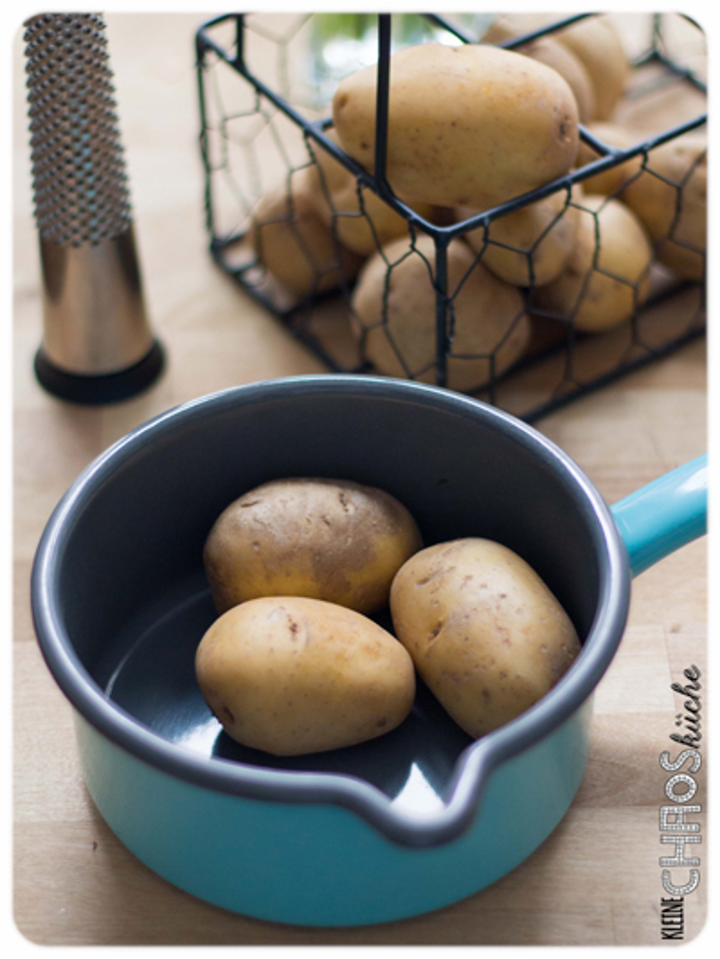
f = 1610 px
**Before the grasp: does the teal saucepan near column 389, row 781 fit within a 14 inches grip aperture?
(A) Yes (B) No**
(A) Yes

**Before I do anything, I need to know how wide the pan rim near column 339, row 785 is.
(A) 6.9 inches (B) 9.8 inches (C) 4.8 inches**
(A) 6.9 inches

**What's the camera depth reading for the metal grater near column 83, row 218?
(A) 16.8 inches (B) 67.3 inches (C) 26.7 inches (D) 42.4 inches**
(C) 26.7 inches

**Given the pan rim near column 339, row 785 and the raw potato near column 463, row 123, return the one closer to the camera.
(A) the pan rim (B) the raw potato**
(A) the pan rim

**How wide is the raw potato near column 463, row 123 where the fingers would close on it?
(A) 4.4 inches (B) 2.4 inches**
(B) 2.4 inches

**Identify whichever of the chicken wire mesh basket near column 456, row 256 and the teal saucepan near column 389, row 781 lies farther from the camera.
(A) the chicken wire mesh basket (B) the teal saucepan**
(A) the chicken wire mesh basket

